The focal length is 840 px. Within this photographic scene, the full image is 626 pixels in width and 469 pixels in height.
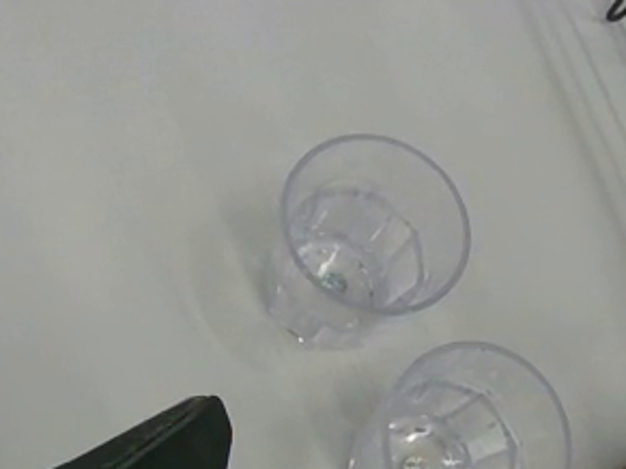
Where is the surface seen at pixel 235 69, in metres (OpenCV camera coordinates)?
(-0.039, -0.088, 0.475)

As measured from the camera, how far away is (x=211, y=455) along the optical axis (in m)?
0.144

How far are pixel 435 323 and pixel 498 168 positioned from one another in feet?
0.352

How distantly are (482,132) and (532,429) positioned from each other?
19.9 cm

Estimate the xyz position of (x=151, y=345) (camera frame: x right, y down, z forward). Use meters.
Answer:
(-0.073, 0.052, 0.406)

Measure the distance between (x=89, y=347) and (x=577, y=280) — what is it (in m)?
0.264

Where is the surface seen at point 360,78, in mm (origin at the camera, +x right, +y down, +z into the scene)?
(29, -88, 492)

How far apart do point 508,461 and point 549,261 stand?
0.138m

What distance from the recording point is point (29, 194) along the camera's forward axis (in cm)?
42.3

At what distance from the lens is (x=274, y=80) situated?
47.9cm

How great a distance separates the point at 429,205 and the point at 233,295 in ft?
0.352

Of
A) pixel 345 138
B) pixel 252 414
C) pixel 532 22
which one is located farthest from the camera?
pixel 532 22

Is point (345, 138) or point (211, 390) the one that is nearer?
point (345, 138)

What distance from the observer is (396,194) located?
39.9 cm

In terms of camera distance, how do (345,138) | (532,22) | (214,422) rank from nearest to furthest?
1. (214,422)
2. (345,138)
3. (532,22)

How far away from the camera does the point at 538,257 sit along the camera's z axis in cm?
47.2

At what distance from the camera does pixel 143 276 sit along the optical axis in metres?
0.418

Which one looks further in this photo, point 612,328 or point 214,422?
point 612,328

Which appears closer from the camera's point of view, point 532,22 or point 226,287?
point 226,287

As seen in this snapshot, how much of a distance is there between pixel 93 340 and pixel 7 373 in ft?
0.123

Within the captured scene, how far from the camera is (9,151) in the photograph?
0.429 m

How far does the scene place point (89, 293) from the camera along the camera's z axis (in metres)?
0.410

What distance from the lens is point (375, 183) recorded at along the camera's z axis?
40.0cm
